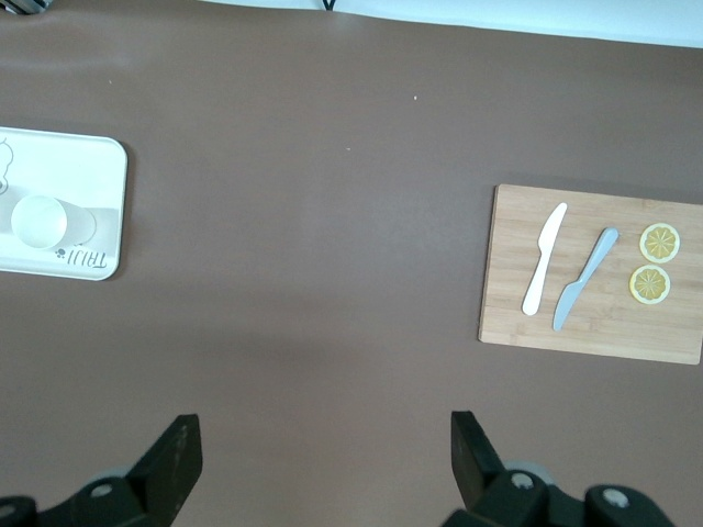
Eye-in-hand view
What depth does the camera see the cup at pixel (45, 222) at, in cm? approximately 60.2 centimeters
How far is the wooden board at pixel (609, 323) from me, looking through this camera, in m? approximately 0.631 meters
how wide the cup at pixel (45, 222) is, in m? approximately 0.070 meters
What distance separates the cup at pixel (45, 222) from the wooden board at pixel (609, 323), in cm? approximately 83.7 centimeters
